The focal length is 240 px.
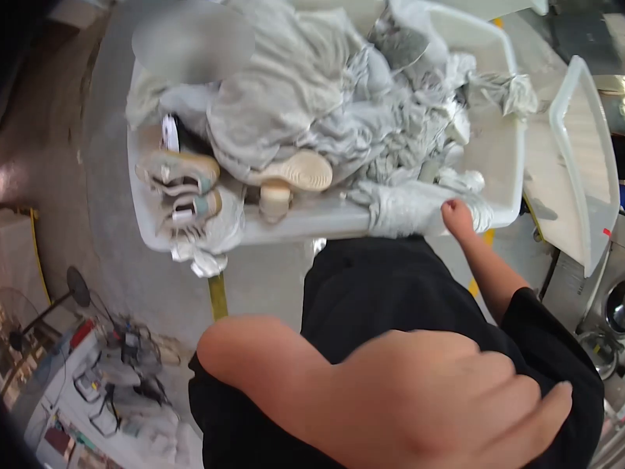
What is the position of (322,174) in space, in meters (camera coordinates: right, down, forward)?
(0.024, -0.157, 0.615)

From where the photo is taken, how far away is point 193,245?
1.952 ft

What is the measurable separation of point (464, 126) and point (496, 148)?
0.189 m

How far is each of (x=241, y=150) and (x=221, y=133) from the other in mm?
63

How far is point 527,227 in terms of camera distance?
137.2 cm

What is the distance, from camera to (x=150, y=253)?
1.366m

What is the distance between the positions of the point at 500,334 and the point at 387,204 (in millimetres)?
493

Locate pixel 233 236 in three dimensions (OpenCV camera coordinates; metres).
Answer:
(-0.203, 0.005, 0.598)

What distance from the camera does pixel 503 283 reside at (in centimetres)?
34.5

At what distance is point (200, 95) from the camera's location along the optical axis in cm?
44.0

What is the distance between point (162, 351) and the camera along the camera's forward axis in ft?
5.846

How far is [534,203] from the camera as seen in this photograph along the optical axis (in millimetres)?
1125

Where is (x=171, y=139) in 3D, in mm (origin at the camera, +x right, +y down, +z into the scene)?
(-339, -225, 471)

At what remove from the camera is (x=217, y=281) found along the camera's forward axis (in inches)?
59.70

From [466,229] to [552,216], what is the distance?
4.686 feet

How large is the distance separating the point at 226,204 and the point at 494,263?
614mm

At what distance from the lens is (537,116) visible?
645 mm

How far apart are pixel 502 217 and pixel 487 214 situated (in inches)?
2.79
